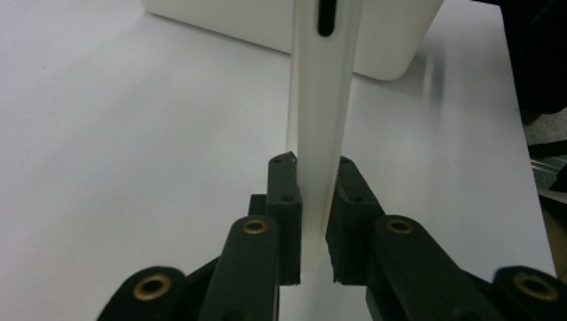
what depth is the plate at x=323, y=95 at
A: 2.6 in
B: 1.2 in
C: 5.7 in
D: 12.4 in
A
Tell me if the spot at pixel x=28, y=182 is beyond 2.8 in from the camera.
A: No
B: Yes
B
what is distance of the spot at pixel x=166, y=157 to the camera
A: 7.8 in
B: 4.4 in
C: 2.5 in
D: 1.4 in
A
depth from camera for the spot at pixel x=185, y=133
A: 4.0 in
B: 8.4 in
B
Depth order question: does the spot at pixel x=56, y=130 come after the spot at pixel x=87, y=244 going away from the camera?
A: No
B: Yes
B
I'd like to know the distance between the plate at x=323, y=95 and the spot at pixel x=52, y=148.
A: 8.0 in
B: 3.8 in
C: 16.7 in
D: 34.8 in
A
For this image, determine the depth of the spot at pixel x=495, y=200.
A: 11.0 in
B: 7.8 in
B
